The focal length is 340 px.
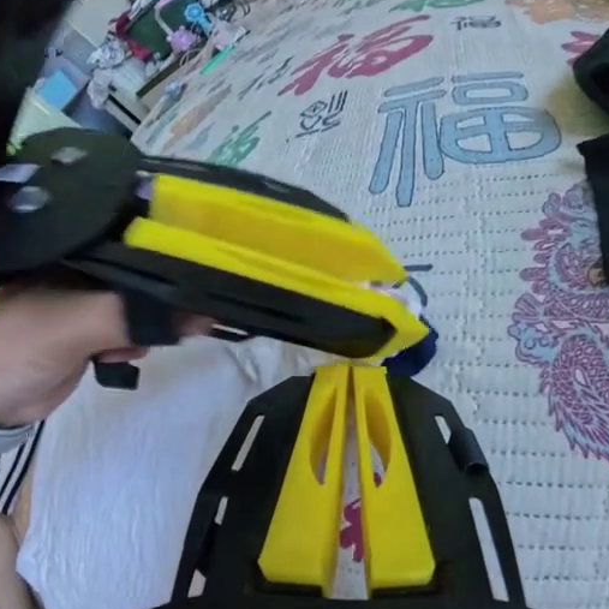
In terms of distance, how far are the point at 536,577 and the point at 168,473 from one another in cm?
24.7

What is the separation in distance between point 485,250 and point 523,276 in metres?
0.03

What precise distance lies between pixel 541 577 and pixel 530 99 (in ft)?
1.03

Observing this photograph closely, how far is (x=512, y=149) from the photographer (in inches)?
7.64

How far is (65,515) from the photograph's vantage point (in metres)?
0.31

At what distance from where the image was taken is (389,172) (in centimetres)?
24.1

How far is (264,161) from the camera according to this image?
34.9cm

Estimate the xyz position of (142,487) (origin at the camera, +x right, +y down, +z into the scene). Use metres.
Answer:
(-0.141, 0.143, 0.240)

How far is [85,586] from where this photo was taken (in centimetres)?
23.9

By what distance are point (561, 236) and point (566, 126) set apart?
0.342ft

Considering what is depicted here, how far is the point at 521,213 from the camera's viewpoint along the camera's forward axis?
0.17 metres

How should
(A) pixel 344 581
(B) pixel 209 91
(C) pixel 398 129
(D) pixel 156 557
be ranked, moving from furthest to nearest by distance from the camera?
1. (B) pixel 209 91
2. (C) pixel 398 129
3. (D) pixel 156 557
4. (A) pixel 344 581

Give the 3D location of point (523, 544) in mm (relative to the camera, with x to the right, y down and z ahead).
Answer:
(91, 98, 98)

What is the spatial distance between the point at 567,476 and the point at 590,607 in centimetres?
6.3

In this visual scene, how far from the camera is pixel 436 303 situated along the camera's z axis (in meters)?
0.17

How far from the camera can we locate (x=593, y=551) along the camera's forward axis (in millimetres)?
80

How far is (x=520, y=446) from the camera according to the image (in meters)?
0.12

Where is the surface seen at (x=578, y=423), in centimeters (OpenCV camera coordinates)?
(11.9, 4.7, 11.0)

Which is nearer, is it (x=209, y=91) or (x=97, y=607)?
(x=97, y=607)

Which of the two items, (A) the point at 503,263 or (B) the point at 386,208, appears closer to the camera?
(A) the point at 503,263

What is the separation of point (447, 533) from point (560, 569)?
10.3 centimetres

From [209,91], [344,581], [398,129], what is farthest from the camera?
[209,91]

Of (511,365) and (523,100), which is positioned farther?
(523,100)
